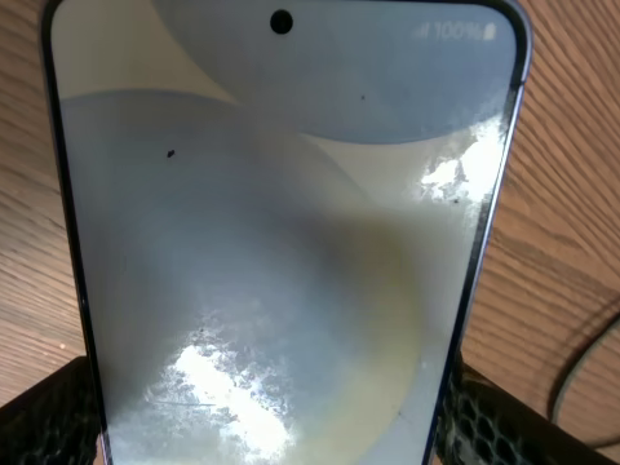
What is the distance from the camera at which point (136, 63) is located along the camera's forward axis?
0.063 meters

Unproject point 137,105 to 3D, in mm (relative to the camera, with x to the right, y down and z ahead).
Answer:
(-28, -20, 65)

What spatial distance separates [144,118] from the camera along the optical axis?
0.066m

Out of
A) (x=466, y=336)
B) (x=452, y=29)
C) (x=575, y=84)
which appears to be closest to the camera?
(x=452, y=29)

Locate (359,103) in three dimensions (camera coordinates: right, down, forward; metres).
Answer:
(0.008, -0.020, 0.066)

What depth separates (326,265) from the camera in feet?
0.244

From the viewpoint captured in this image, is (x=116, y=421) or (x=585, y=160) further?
(x=585, y=160)

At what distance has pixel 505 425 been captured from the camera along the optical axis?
0.070 metres

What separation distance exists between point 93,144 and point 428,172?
0.055 meters

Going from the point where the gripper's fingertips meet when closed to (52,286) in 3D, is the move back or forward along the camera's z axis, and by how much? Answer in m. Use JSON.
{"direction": "forward", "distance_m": 0.093}

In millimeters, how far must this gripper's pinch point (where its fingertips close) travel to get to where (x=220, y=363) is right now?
19

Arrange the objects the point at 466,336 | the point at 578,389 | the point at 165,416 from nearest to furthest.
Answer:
1. the point at 165,416
2. the point at 466,336
3. the point at 578,389

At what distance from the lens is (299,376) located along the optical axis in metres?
0.082

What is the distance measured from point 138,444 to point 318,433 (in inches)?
1.55

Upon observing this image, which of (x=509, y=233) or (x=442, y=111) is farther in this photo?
(x=509, y=233)

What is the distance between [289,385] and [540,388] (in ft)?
1.003

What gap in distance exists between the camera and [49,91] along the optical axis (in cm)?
6.5

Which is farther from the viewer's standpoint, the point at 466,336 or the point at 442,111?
the point at 466,336

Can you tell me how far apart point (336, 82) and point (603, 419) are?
42.3 centimetres

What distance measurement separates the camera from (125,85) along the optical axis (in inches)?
2.53

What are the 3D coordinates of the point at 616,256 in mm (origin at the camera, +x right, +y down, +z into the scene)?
(185, 14, 267)

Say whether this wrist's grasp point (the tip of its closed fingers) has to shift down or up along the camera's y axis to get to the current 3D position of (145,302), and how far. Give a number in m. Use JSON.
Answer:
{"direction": "up", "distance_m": 0.021}

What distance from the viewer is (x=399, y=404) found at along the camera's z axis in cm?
8.6

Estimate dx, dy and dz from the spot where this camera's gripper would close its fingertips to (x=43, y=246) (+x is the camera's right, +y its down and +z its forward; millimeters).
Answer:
(-111, -28, 83)

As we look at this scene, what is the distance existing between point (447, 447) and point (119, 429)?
0.230ft

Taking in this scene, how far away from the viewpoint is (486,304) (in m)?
0.261

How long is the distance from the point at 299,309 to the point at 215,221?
0.073 feet
